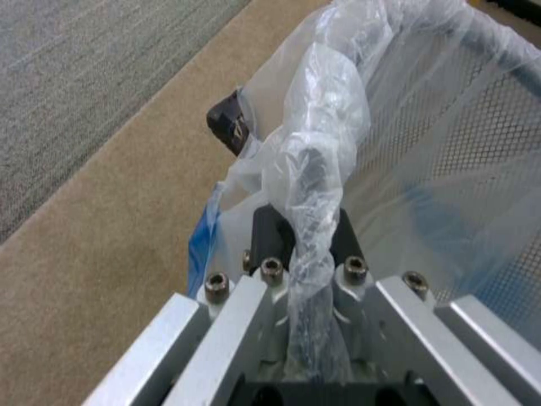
Compute the norm of the vector from pixel (198, 25) to pixel (23, 237). Use inches. No need to be exact.
21

Find the depth of pixel (198, 25). Use inches. No need to be exact.
28

Pixel (159, 209) to pixel (160, 166), how far? Use inches. No need to be exact.
3

